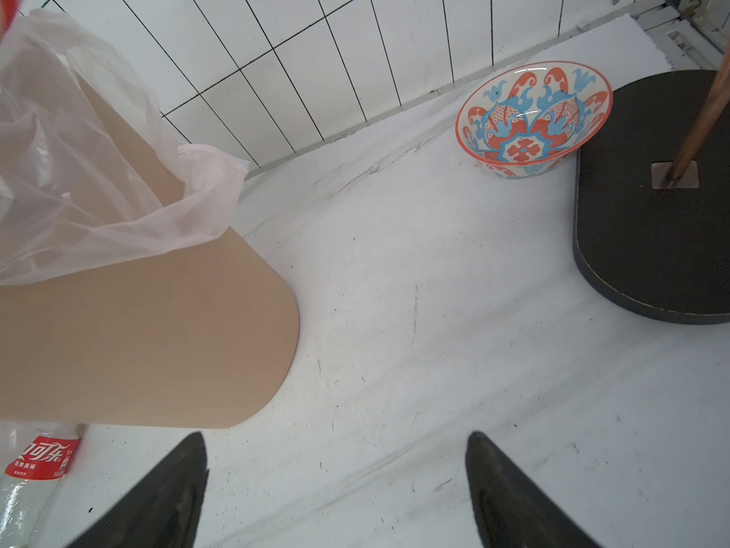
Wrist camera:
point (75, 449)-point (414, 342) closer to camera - point (414, 342)
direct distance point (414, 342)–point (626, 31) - 411 millimetres
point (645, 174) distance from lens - 279 millimetres
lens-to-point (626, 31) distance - 376 millimetres
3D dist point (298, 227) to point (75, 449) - 426 millimetres
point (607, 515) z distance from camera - 209 millimetres
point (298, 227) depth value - 432 millimetres
